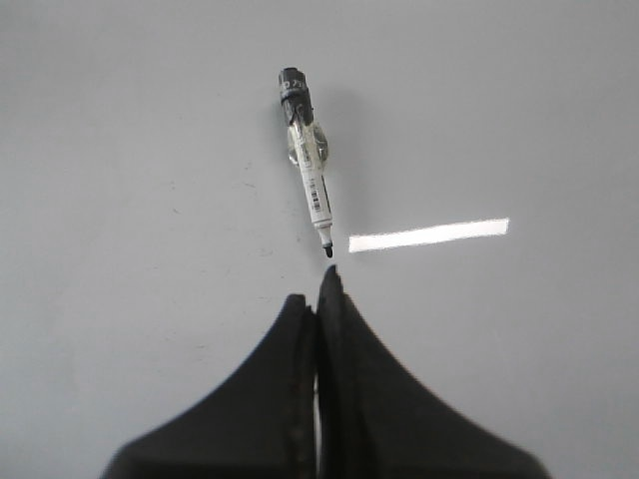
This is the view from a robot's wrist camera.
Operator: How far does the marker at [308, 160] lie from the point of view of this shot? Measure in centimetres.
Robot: 34.0 cm.
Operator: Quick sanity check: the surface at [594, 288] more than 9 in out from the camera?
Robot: Yes.
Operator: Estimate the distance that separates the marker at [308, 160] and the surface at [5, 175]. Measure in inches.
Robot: 8.8 in.
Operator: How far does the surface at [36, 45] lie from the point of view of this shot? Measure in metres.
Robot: 0.378 m.
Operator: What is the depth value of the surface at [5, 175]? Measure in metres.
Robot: 0.363 m.
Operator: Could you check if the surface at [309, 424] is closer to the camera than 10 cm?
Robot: Yes.
